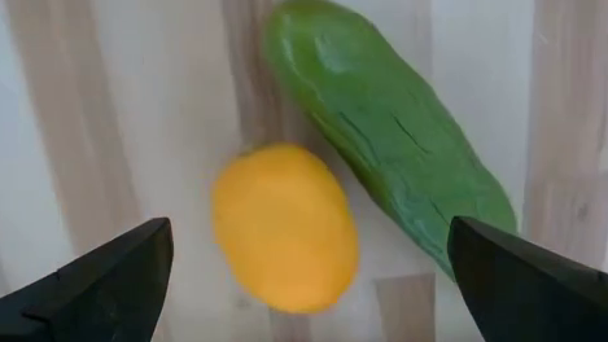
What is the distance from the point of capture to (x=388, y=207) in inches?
6.98

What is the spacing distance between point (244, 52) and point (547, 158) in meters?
0.150

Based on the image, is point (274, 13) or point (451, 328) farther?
point (451, 328)

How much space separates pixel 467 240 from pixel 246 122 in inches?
4.38

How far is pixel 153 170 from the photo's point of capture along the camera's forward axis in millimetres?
186

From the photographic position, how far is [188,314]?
213mm

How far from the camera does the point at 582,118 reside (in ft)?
0.665

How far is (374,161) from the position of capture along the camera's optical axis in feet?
0.530

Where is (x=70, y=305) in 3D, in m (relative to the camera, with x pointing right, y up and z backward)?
(-0.035, -0.020, -0.061)

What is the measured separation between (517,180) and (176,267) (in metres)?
0.170

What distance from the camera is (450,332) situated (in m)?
0.233

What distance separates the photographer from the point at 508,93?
19.5cm

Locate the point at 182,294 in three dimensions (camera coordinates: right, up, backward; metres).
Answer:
(-0.062, -0.063, -0.209)

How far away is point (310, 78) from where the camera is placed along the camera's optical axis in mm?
144

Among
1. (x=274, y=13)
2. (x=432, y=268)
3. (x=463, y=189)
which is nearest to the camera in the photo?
(x=274, y=13)

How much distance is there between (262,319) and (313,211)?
0.301 feet

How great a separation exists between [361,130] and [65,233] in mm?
146

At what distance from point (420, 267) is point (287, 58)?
0.433 ft

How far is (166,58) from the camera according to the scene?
0.564 feet

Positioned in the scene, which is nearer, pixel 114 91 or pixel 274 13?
pixel 274 13

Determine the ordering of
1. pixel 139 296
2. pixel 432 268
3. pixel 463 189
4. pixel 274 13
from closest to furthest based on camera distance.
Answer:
pixel 139 296 → pixel 274 13 → pixel 463 189 → pixel 432 268

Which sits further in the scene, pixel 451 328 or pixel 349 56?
pixel 451 328

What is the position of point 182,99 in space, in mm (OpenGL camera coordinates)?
(-53, 31, -178)
